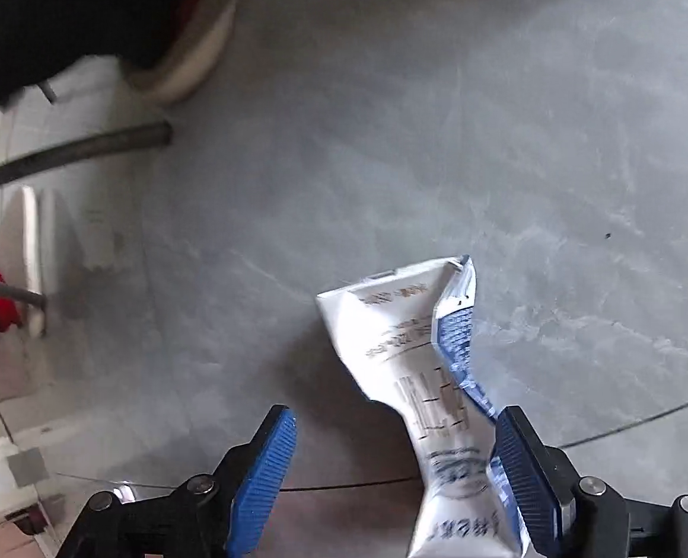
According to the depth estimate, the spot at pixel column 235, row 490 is 0.072 m from the camera.
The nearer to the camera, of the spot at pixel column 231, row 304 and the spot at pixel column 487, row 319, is the spot at pixel column 487, row 319.
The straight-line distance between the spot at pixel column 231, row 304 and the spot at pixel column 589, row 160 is 0.188 m.
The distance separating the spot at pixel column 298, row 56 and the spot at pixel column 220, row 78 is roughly 0.062 m.
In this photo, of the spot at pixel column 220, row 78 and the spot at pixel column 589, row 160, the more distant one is the spot at pixel column 220, row 78.
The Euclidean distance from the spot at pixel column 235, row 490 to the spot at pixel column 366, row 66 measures 0.180 m.
